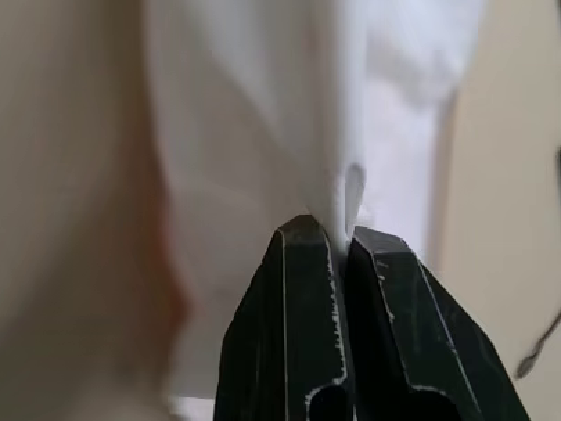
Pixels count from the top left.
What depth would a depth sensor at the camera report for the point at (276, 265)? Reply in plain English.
In camera coordinates, the point at (276, 265) has a depth of 7.2 cm.
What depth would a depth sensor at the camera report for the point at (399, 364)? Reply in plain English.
In camera coordinates, the point at (399, 364) has a depth of 6.1 cm.
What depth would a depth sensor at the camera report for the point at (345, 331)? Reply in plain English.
In camera coordinates, the point at (345, 331) has a depth of 6.4 cm.
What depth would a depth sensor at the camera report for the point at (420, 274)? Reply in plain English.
In camera coordinates, the point at (420, 274) has a depth of 7.1 cm.
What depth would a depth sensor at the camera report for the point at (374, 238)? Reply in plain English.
In camera coordinates, the point at (374, 238) has a depth of 7.9 cm.
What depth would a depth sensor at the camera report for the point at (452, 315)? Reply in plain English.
In camera coordinates, the point at (452, 315) has a depth of 6.6 cm.
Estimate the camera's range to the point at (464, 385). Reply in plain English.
The point at (464, 385) lies at roughly 5.9 cm from the camera.
